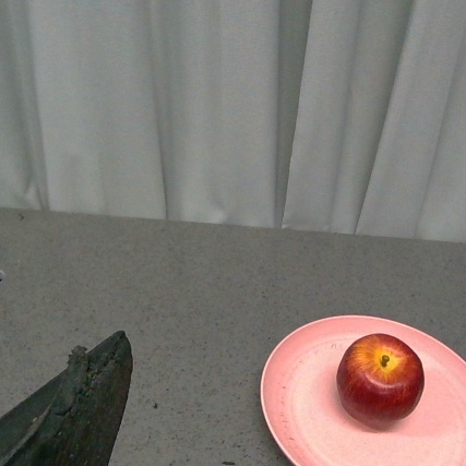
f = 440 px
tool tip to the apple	301 millimeters
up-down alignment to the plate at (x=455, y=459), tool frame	273 millimeters down
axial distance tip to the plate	169 millimeters
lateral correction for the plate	156 millimeters right
